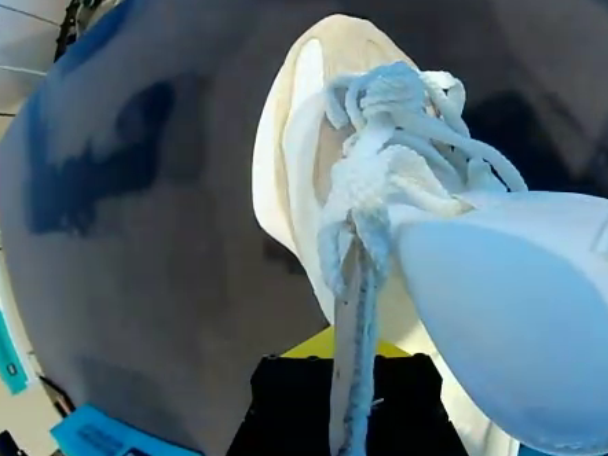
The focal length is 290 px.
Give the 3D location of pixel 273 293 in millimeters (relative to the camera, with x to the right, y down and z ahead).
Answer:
(-26, 54, 236)

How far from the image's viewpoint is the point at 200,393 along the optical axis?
28.5 centimetres

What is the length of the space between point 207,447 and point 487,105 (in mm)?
508

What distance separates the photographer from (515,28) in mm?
148

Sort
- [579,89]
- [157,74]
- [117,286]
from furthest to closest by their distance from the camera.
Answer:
[117,286]
[157,74]
[579,89]

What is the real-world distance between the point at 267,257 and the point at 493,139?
19.7cm

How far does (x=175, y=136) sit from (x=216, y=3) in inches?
5.44

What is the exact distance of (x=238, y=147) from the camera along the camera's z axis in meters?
0.225

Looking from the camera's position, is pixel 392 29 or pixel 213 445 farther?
pixel 213 445

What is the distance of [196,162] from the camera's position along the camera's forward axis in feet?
0.779

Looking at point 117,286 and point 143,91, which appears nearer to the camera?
point 143,91

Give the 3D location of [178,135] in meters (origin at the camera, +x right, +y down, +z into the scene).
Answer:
(-0.117, -0.082, 0.239)

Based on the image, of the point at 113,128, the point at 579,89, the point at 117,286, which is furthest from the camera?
the point at 117,286

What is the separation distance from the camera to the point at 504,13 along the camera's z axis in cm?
14.7

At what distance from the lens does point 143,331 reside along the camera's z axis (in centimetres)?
29.2

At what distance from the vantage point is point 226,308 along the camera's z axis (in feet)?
0.825

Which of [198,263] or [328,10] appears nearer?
[328,10]

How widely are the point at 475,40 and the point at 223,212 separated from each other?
9.77 inches

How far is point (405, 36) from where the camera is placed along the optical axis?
0.177m

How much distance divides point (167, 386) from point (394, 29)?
17.59 inches

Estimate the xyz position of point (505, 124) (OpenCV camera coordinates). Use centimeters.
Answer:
(14.6, -7.7, 16.7)

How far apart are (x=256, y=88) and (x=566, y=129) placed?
257mm

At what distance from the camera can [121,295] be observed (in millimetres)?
294
